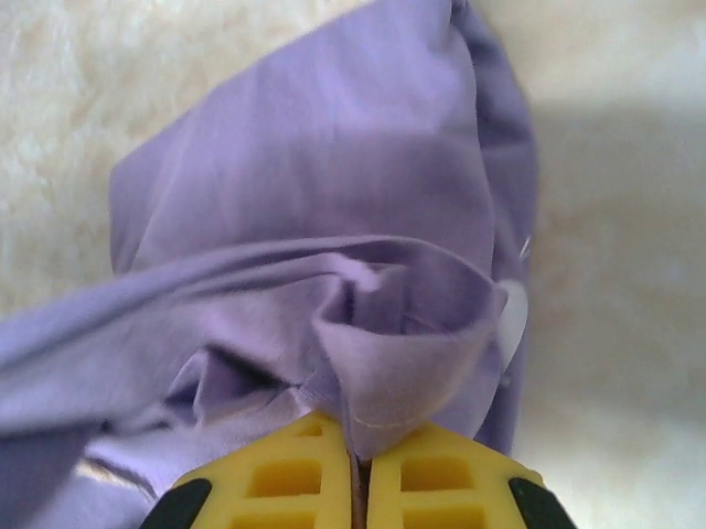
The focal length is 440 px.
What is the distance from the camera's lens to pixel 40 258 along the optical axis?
339 mm

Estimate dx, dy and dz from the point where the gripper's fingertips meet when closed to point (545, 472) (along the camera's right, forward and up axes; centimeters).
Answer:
(6.3, 5.0, -3.2)

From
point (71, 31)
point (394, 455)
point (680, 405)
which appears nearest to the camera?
point (394, 455)

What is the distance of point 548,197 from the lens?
152 millimetres

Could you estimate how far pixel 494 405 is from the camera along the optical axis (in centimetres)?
14.7

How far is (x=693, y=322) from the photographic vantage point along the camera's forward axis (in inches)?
5.01

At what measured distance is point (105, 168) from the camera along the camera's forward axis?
305 millimetres

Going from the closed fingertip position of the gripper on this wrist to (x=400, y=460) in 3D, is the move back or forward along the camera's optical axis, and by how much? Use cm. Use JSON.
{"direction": "back", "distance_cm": 2.3}

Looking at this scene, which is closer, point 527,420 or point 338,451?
point 338,451

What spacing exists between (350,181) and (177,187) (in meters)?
0.108

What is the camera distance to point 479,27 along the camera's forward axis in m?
0.168

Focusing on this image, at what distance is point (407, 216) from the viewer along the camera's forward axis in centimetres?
17.7

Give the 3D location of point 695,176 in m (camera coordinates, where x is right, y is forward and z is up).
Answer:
(0.105, 0.131, 0.028)

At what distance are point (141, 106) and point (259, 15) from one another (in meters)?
0.108

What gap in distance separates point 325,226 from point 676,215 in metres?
0.131

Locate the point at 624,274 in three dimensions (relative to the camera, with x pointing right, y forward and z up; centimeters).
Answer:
(8.7, 13.8, -0.2)

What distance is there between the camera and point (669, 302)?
13.1 cm

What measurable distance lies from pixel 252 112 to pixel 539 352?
7.08 inches

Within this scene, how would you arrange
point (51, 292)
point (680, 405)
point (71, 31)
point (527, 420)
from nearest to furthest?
point (680, 405) < point (527, 420) < point (51, 292) < point (71, 31)

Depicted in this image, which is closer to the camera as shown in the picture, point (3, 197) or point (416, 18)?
point (416, 18)

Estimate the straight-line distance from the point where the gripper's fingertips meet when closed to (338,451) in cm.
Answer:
2.2

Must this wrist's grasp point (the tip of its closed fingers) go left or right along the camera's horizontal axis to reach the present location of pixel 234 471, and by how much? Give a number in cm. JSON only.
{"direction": "left", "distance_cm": 1.9}

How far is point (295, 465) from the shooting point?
71mm

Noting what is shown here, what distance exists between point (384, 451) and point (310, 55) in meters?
0.197

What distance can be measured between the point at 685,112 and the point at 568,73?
0.128 feet

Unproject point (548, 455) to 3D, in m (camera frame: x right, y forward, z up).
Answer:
(0.065, 0.143, -0.062)

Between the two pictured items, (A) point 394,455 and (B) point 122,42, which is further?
(B) point 122,42
